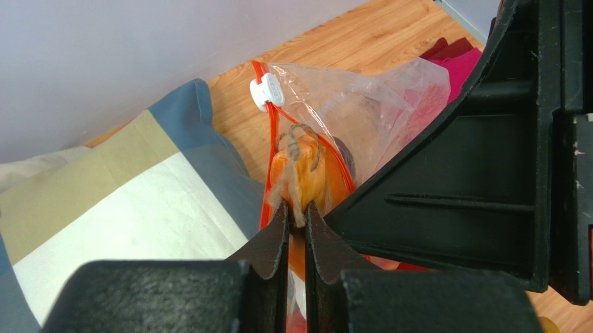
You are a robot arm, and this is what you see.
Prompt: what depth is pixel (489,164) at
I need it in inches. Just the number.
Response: 4.1

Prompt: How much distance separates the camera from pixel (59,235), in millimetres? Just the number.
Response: 307

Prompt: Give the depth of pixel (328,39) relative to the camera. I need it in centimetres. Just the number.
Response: 58.9

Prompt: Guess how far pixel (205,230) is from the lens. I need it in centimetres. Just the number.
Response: 32.0

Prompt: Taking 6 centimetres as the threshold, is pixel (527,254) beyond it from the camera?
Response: Yes.

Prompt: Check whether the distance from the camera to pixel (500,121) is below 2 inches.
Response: No.

